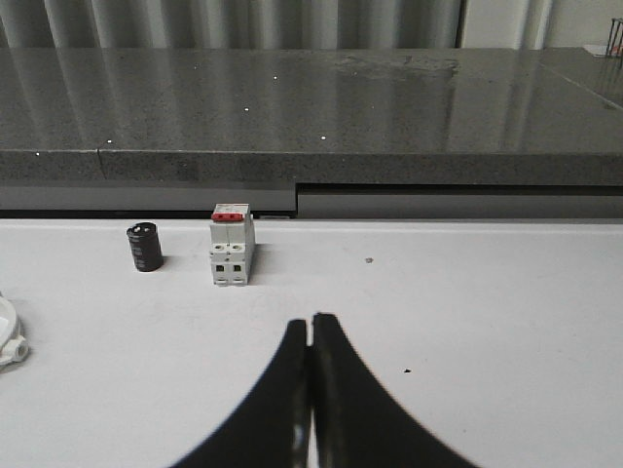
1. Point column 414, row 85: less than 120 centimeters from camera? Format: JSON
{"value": true}
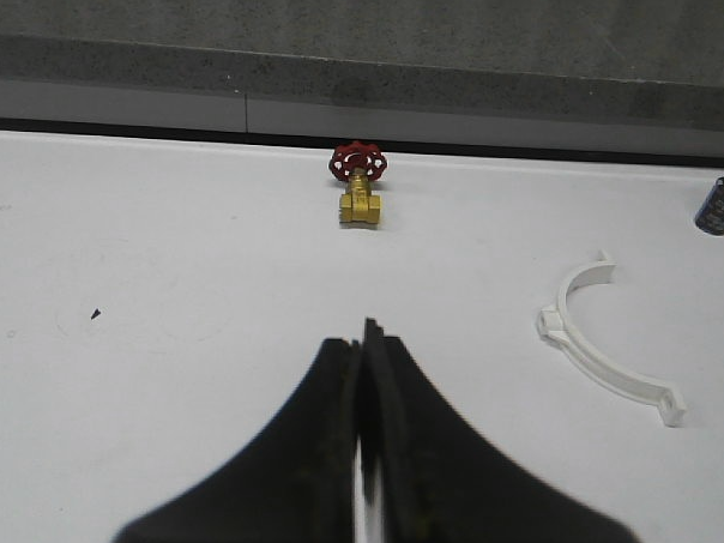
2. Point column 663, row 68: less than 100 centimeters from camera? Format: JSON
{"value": true}
